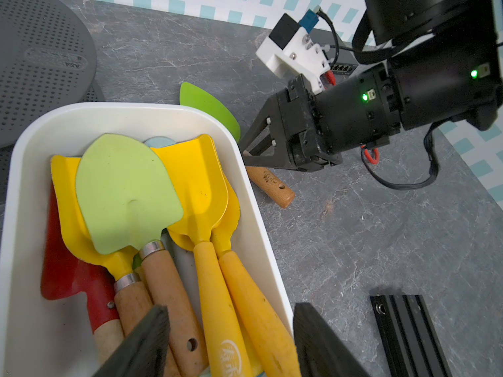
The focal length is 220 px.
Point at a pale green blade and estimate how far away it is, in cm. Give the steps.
Pixel: (129, 201)
Opposite edges: (99, 137), (145, 243)
Span in pixels = sqrt((145 - 99)^2 + (243 - 137)^2) = 116 px
Real span: about 9.3 cm
Depth = focal length * real span / span in pixels = 220 * 9.3 / 116 = 17.6 cm
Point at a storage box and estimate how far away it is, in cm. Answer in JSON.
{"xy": [43, 354], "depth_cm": 13.9}
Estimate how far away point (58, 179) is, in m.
0.166
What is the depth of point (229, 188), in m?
0.209
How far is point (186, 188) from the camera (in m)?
0.208
